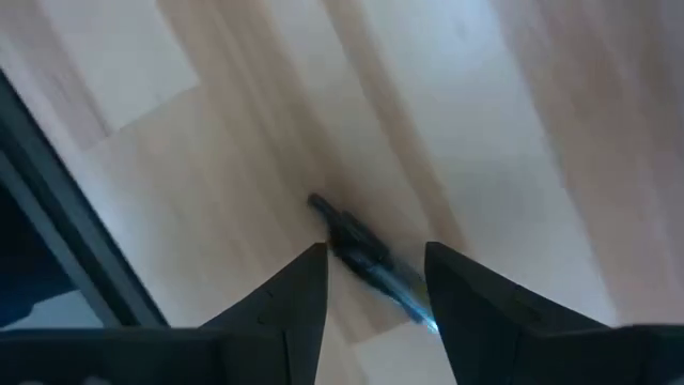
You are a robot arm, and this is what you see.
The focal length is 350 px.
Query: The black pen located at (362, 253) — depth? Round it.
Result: ~4 inches.
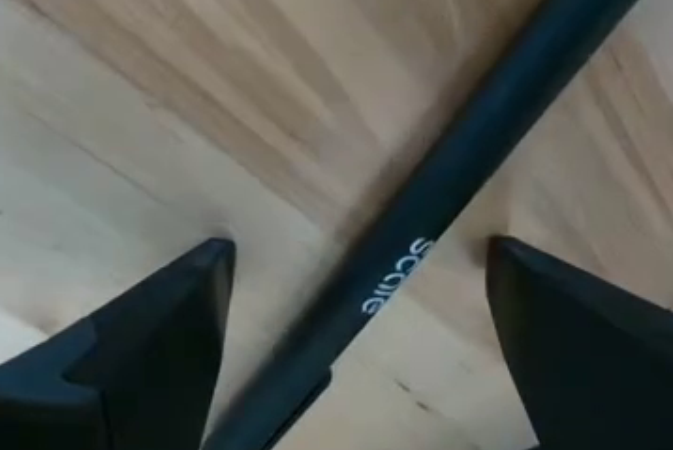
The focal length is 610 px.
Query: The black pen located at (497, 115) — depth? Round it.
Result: ~3 inches.
